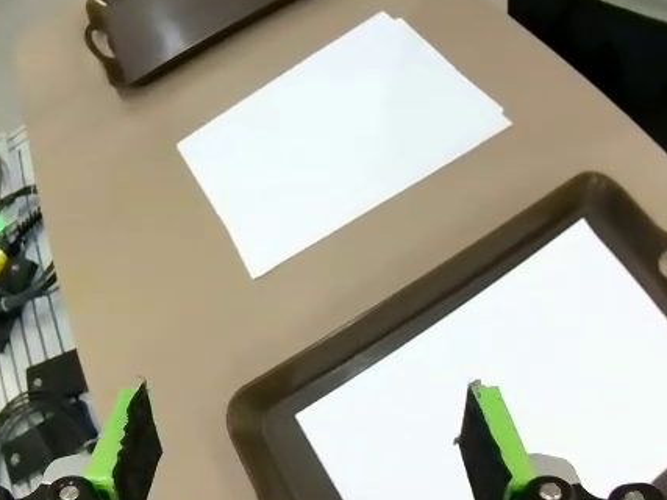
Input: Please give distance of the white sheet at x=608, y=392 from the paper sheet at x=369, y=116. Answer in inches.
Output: The direct distance between the white sheet at x=608, y=392 and the paper sheet at x=369, y=116 works out to 14.0 inches.
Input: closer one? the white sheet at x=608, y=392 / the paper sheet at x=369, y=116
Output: In the comparison between the white sheet at x=608, y=392 and the paper sheet at x=369, y=116, the closer to the camera is the white sheet.
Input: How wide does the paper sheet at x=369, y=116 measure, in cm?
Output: The real-world width of the paper sheet at x=369, y=116 is close to 29.5 centimeters.
